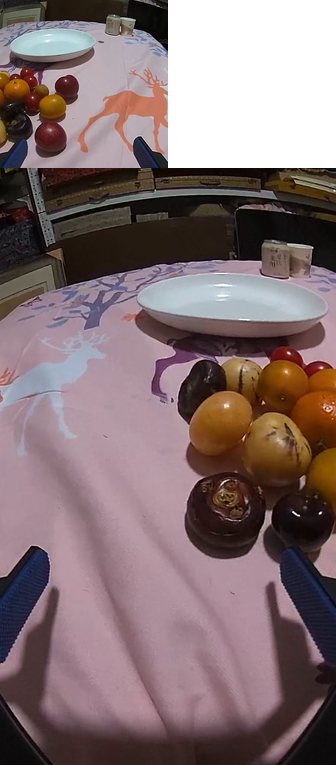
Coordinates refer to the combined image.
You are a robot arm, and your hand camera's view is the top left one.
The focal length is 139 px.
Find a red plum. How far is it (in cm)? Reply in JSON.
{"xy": [50, 136], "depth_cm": 15.0}
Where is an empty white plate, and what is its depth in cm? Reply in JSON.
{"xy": [52, 43], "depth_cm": 43.1}
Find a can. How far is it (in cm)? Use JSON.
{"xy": [113, 24], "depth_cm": 52.6}
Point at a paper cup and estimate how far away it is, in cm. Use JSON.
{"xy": [128, 25], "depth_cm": 52.4}
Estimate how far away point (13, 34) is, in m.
0.536
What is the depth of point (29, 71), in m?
0.269
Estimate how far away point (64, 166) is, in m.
0.151
